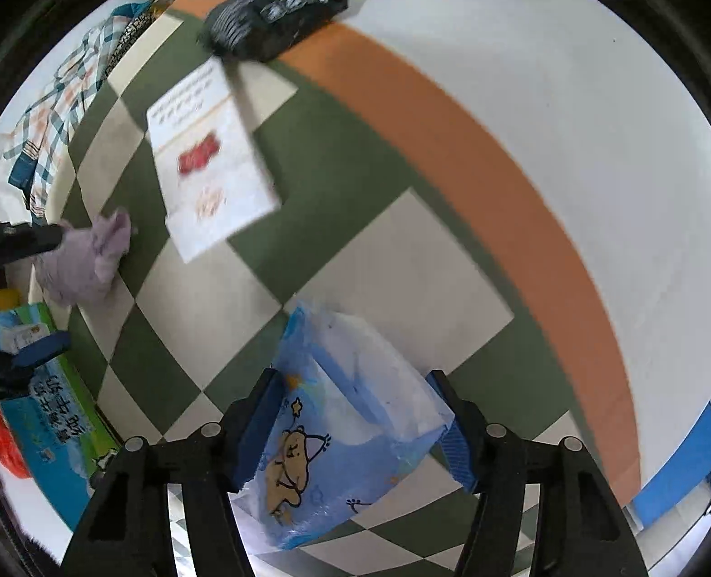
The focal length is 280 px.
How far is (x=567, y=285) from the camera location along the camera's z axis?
11.3cm

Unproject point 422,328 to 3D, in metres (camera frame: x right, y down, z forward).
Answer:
(0.031, 0.018, 0.126)

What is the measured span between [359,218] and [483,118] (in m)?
0.08

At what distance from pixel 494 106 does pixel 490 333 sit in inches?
4.48

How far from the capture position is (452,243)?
11.8cm

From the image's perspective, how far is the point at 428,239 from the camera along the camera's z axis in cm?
11.9

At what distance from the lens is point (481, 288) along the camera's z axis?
4.72 inches

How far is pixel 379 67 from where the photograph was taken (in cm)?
10.7

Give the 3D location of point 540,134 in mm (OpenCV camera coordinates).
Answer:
(94, -80, 103)

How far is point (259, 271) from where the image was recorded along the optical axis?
5.13 inches

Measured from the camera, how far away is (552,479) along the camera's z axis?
5.0cm

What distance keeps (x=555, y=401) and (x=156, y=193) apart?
0.879ft

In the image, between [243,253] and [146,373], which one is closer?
[243,253]

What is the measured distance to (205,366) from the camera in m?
0.14

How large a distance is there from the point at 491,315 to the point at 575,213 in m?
0.07

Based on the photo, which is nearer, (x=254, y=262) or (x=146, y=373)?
(x=254, y=262)

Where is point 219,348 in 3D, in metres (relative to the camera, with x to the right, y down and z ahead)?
(-0.076, 0.032, 0.140)

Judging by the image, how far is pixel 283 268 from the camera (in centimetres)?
12.9

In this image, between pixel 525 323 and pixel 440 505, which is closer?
pixel 525 323

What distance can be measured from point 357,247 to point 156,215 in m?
0.12

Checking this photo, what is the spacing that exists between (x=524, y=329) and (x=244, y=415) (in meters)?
0.13
